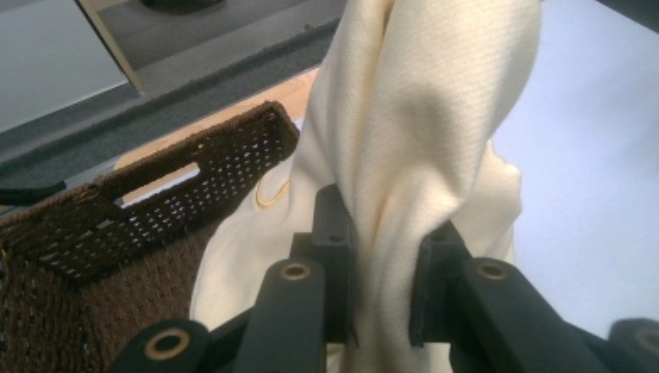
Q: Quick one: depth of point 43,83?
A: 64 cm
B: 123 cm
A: B
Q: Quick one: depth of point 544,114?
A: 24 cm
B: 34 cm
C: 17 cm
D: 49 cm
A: D
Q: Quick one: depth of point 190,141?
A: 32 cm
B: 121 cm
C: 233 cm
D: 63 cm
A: A
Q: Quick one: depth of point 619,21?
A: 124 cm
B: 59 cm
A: B
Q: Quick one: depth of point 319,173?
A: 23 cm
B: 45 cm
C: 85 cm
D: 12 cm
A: D
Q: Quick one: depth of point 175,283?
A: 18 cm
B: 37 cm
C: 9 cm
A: B
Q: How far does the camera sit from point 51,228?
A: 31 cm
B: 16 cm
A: A
